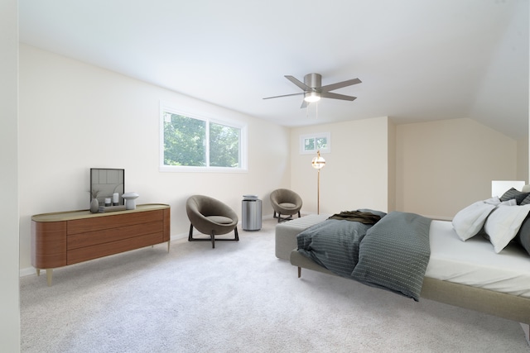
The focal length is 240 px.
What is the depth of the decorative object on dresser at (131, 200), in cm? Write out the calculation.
Opposite edges: (130, 192), (130, 209)
Actual size: about 24.2 cm
Size in the image = 209 - 192 = 17 px
Depth = focal length * actual size / size in the image = 240 * 24.2 / 17 = 341.6 cm
